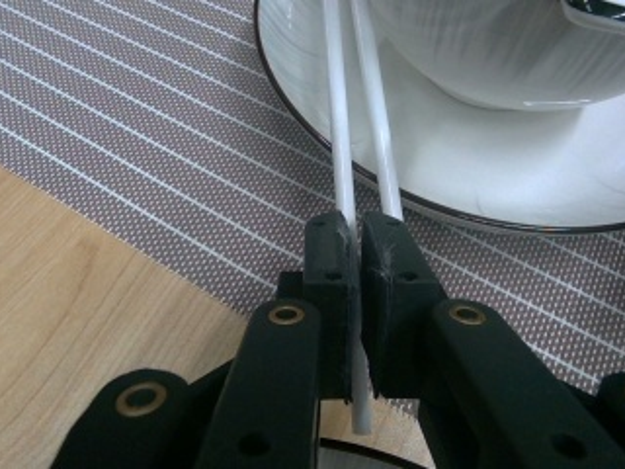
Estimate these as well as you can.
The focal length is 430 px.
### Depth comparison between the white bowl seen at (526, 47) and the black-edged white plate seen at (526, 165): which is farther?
the black-edged white plate

